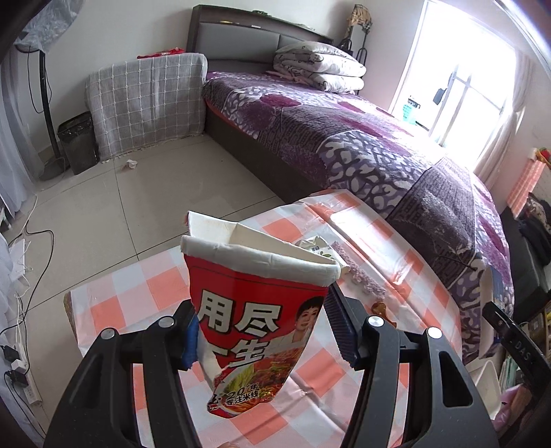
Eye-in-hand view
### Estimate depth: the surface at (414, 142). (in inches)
35.8 in

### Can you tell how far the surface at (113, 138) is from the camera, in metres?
0.806 m

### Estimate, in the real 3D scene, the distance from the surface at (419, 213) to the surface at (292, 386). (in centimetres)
47.4 cm

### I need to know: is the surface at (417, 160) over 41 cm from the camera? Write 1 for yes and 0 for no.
1

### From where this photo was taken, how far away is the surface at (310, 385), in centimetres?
22.1 cm

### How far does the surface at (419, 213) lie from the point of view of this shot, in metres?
0.436 m

